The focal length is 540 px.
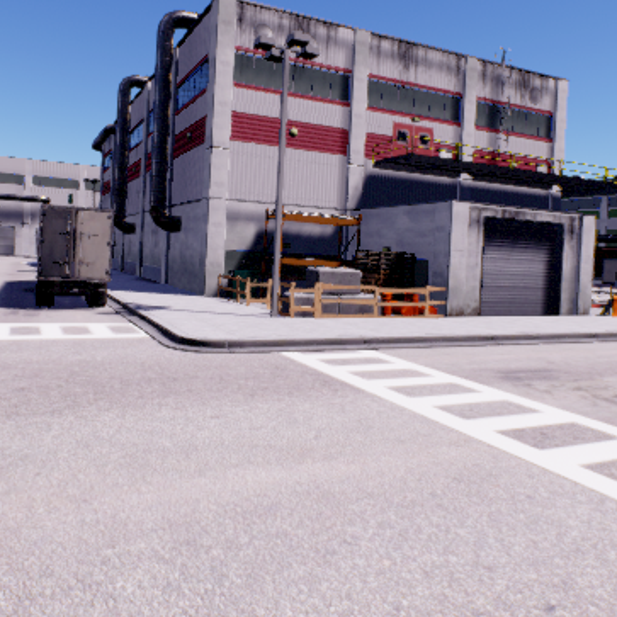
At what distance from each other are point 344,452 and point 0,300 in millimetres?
20232

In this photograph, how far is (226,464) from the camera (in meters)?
6.83

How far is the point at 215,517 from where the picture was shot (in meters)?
5.51

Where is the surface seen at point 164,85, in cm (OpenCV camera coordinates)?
(-828, -1278, 2930)

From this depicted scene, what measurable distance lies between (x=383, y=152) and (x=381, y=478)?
2541 centimetres

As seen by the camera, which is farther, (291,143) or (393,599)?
(291,143)

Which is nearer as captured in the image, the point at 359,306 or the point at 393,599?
the point at 393,599

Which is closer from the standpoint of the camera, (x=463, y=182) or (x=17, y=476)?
(x=17, y=476)

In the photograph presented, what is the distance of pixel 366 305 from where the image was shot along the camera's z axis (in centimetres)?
2186

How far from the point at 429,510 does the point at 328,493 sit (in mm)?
1056

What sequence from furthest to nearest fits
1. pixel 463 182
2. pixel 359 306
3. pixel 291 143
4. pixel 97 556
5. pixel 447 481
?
pixel 463 182 → pixel 291 143 → pixel 359 306 → pixel 447 481 → pixel 97 556

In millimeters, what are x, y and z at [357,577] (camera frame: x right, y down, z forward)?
(374, 2173, 4778)

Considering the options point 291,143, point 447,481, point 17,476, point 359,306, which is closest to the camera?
point 17,476

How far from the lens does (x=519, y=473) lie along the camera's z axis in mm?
7406

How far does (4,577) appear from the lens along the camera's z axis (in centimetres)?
425

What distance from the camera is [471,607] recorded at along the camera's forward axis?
14.9 feet

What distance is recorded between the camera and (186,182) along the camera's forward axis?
30.3 meters

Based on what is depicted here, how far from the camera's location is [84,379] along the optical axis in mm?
10273

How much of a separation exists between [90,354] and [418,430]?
25.8 ft

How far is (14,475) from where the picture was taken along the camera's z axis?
236 inches

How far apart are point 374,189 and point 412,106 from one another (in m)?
5.68

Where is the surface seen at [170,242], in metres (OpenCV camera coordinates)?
(-8.67, -4.23, 33.03)

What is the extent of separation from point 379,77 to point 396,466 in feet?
91.1
